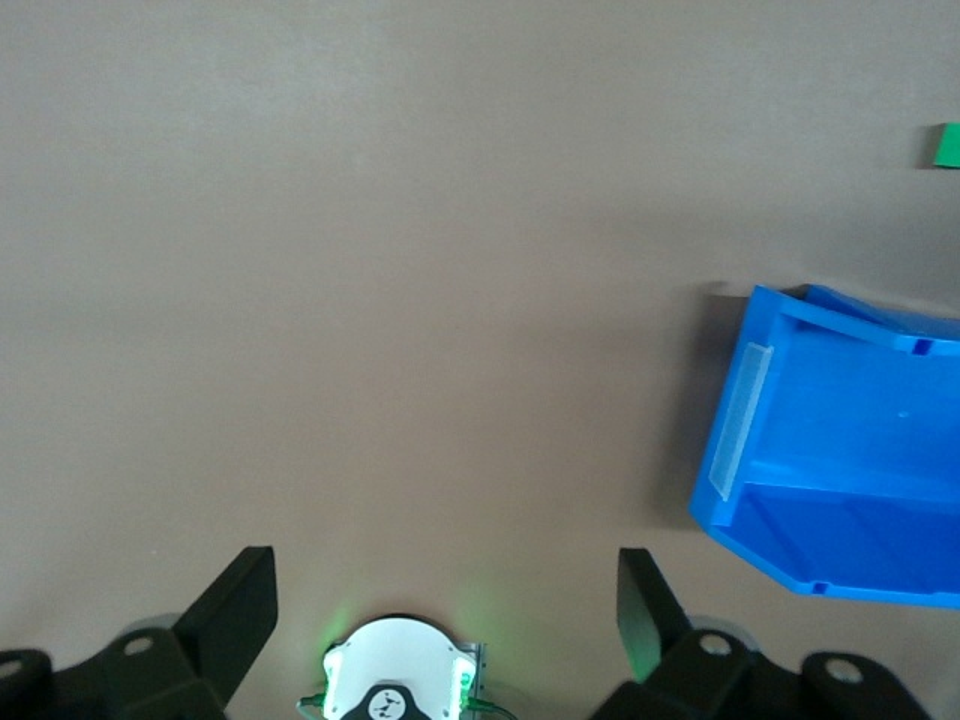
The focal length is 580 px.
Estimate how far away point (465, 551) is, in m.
0.660
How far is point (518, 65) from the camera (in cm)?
47.8
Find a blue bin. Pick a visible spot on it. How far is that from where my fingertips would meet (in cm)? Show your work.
Where the fingertips would meet: at (447, 586), depth ≈ 16.4 cm
Blue bin: at (828, 483), depth ≈ 62.1 cm
Forward = object depth − fingertip depth = 62.1 − 16.4 = 45.7 cm
Right of the fingertips ≈ 38.1 cm
Down from the fingertips ≈ 6.4 cm
Total distance = √(forward² + right² + down²) = √(45.7² + 38.1² + 6.4²) = 59.8 cm
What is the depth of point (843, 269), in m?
0.536
